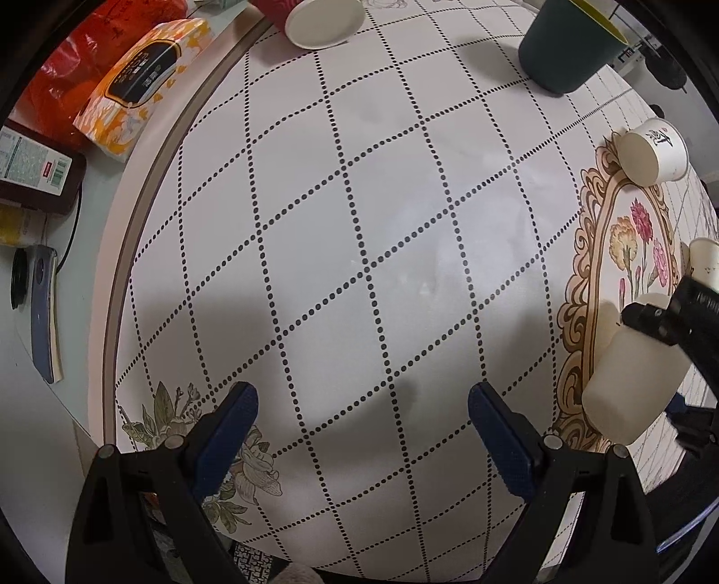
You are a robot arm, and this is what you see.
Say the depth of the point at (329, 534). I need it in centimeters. Roughly 24.2 centimeters.
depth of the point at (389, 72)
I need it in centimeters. Roughly 23.1 centimeters.
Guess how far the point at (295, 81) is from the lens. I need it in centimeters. Roughly 23.0 centimeters.
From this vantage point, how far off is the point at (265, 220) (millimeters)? Roughly 236 millimeters.
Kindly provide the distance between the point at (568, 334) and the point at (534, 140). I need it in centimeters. Roughly 23.4 centimeters.
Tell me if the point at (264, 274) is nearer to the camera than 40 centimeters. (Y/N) Y.
